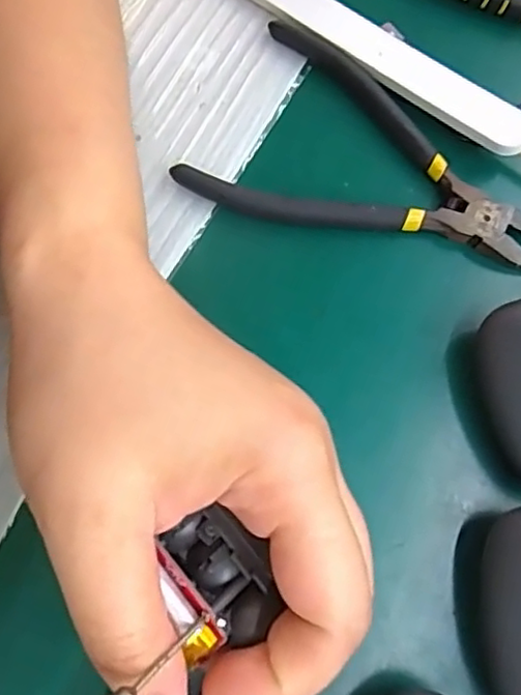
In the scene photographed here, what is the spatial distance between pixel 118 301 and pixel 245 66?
177 mm

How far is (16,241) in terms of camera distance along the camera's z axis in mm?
171

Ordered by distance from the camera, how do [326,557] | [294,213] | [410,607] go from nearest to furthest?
[326,557]
[410,607]
[294,213]

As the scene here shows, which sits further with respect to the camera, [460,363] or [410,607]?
[460,363]

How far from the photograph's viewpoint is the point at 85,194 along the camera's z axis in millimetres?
177

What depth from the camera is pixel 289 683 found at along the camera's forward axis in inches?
6.23

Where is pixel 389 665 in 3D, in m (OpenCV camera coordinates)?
(0.041, 0.103, 0.238)

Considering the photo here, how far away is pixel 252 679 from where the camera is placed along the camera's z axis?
16.2cm

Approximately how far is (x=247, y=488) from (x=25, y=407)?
55mm

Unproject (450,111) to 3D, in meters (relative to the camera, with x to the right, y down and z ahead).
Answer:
(0.080, -0.103, 0.278)

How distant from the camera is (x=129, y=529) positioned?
0.493 ft

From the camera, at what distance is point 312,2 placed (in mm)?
291

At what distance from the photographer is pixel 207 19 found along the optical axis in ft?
0.96

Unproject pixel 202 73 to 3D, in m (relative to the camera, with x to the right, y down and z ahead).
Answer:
(-0.027, -0.127, 0.287)

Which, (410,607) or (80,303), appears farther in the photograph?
(410,607)

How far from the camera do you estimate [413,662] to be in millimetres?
238

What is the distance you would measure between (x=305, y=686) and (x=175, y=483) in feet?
0.18

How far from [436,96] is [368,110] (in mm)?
29

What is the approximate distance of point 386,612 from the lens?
0.24 meters

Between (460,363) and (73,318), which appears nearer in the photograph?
(73,318)

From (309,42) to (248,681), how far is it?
24.9cm

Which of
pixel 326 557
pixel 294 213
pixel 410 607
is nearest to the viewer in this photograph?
pixel 326 557

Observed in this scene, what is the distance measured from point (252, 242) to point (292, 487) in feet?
0.51
